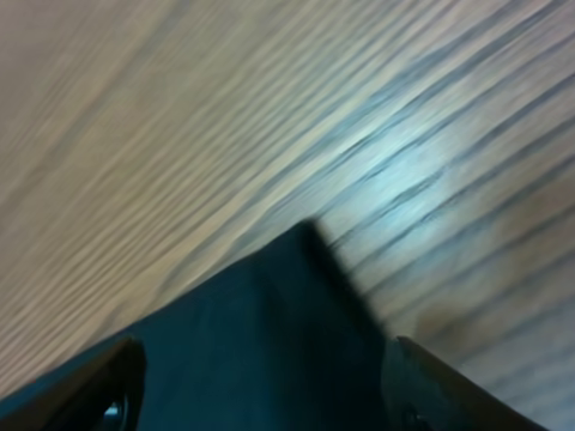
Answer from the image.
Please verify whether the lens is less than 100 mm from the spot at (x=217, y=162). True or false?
false

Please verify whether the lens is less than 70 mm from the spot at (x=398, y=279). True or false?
false

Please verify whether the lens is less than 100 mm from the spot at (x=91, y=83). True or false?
false

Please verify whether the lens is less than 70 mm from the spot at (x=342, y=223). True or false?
false

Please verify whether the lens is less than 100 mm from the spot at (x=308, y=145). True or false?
false

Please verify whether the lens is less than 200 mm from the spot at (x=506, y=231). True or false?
true

